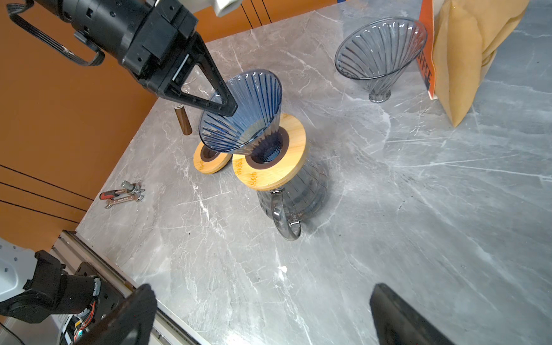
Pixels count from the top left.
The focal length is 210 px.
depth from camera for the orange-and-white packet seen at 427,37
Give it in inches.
It's 10.5 inches away.
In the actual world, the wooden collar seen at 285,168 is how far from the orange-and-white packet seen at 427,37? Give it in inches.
About 9.0 inches apart.
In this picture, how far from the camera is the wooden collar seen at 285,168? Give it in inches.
Maybe 9.3 inches.
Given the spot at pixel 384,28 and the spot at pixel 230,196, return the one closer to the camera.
The spot at pixel 384,28, I think.
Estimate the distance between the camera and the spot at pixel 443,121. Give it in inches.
11.9 inches from the camera.
